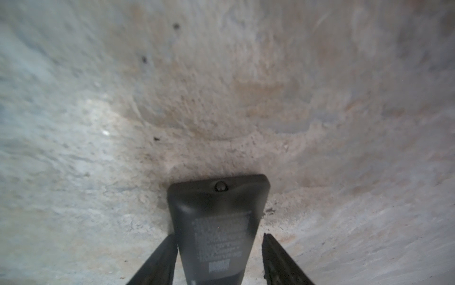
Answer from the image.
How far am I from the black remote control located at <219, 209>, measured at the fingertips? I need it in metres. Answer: 0.035 m
